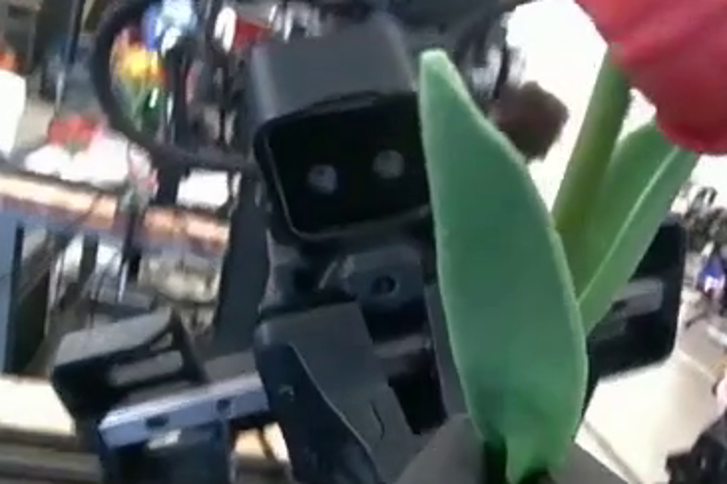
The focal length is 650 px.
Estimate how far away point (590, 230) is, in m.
0.095
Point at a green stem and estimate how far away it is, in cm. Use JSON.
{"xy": [580, 200], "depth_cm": 9.4}
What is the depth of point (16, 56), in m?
4.207
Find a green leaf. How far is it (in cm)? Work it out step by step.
Position in the image: (508, 301)
Edges: (439, 276), (559, 246)
Size in pixels = sqrt((559 - 439)^2 + (276 - 246)^2) = 124 px
Physical size ≈ 1.6 cm
Depth = focal length * physical size / size in pixels = 650 * 1.6 / 124 = 8.4 cm
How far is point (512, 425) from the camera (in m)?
0.090
